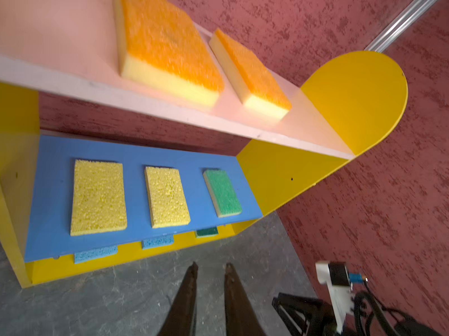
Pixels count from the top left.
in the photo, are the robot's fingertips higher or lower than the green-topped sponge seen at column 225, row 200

lower

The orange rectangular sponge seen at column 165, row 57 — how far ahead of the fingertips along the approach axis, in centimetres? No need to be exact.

7 centimetres

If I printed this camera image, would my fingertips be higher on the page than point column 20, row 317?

yes

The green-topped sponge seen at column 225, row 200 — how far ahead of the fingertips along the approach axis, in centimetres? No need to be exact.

32 centimetres

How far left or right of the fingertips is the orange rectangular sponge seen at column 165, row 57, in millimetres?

left: 27 millimetres

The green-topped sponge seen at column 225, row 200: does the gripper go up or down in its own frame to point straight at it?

down

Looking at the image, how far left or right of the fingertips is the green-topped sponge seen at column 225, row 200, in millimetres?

right: 39 millimetres

